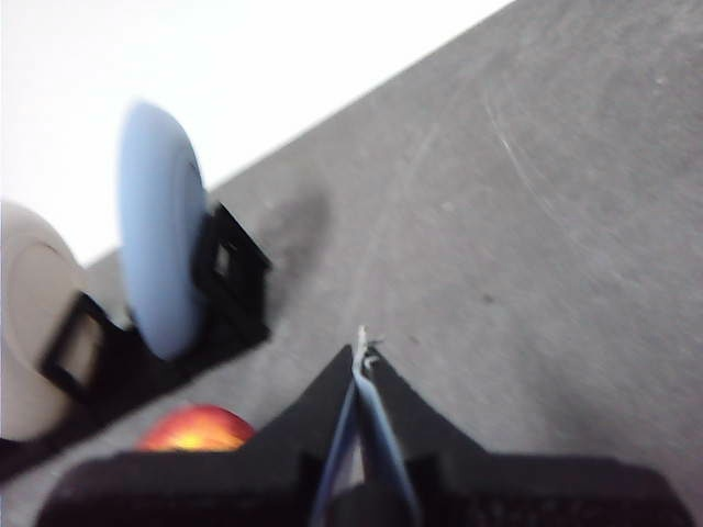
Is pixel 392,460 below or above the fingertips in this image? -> In the image, pixel 392,460 is below the fingertips.
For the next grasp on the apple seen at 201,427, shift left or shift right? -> That's left.
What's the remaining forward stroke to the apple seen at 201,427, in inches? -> Something like 4 inches.
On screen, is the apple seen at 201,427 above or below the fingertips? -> The apple seen at 201,427 appears below the fingertips in the 2D image.
